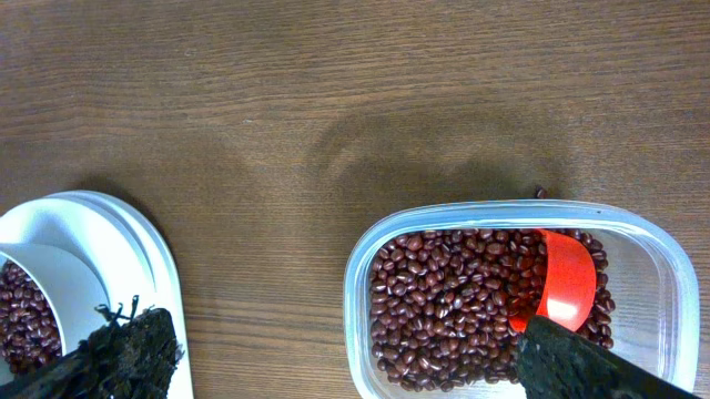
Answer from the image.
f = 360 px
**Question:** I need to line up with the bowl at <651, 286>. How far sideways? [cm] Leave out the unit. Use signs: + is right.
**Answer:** 16

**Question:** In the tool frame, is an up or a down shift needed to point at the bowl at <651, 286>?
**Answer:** down

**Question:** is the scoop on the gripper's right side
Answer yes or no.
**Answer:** yes

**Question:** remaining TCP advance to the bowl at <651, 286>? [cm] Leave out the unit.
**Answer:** 8

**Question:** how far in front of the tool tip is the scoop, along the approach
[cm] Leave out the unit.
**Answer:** 7

